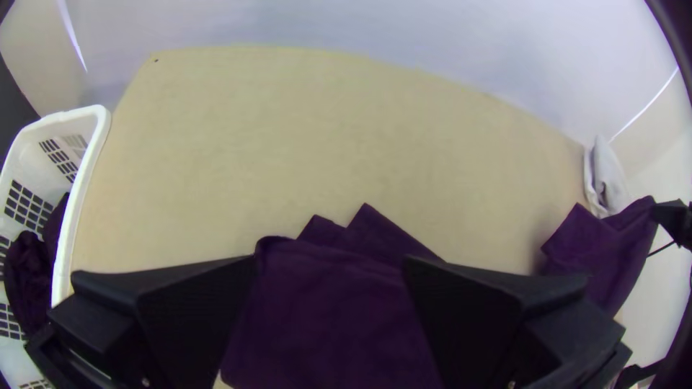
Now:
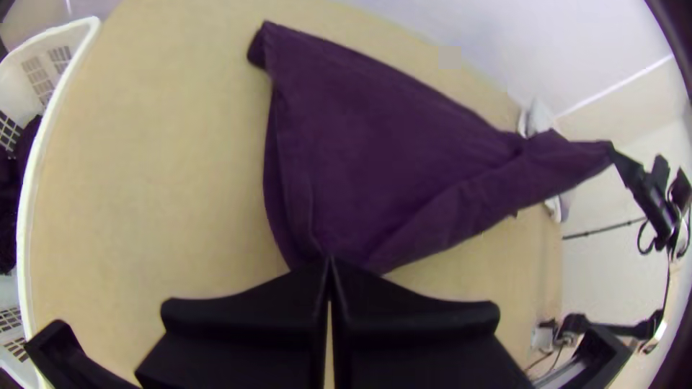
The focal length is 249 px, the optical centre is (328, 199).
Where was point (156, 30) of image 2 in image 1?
[173, 127]
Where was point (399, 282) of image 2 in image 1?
out of view
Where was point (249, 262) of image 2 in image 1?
out of view
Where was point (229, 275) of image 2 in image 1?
out of view
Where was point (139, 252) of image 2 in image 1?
out of view
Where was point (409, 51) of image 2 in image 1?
[479, 116]
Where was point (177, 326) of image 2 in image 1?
on the gripper
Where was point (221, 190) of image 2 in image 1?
hidden
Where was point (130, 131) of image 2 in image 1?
hidden
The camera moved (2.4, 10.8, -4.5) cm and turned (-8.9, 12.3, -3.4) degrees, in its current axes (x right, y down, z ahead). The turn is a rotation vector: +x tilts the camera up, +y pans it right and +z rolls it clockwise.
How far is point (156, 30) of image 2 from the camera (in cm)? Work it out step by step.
Match in image 1: (173, 127)
Lens distortion: too large to triangulate
Estimated depth ≈ 21.7 cm
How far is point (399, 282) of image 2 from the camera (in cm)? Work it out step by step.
Match in image 1: out of view, so can't triangulate
Estimated depth ≈ 25.2 cm
